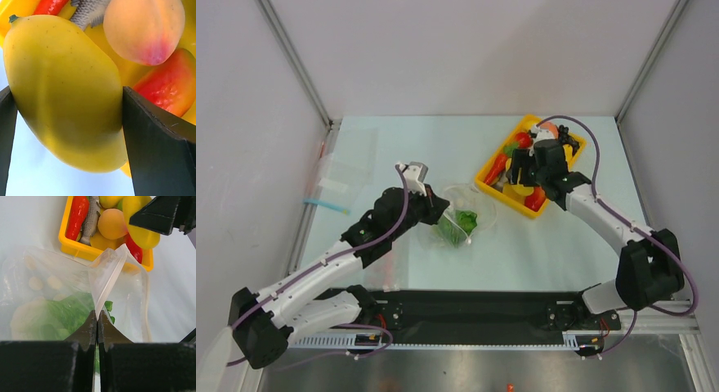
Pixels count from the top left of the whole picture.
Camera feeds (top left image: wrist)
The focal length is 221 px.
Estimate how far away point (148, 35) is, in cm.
19.7
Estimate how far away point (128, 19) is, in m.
0.202
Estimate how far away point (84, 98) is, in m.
0.114
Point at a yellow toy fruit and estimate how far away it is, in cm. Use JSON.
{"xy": [63, 91], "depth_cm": 11.3}
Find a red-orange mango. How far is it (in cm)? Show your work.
Location: (167, 83)
Endpoints: (158, 67), (192, 104)
Size in the image = sqrt((192 - 158)**2 + (104 - 67)**2) = 50 px
True size ~ 5.1 cm
Depth = focal length * true size / size in the image = 221 * 5.1 / 50 = 22.5 cm
